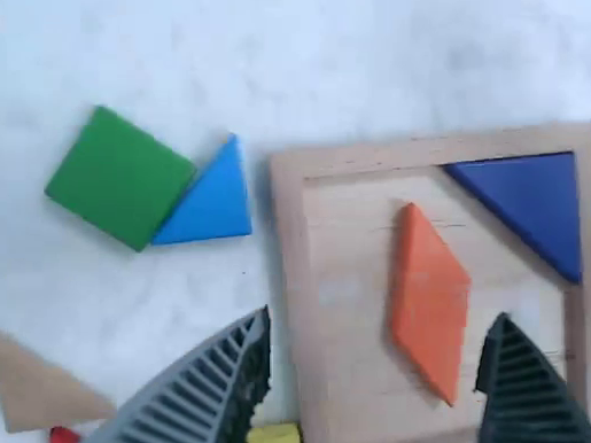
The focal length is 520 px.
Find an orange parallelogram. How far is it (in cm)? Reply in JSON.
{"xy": [430, 301], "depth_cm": 18.8}
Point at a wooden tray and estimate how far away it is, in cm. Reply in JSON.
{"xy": [286, 247], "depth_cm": 18.4}
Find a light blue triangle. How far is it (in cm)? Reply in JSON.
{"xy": [209, 201], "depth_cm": 17.2}
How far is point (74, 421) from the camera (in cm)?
17.9
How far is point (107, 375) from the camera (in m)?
0.18
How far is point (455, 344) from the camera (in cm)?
19.0
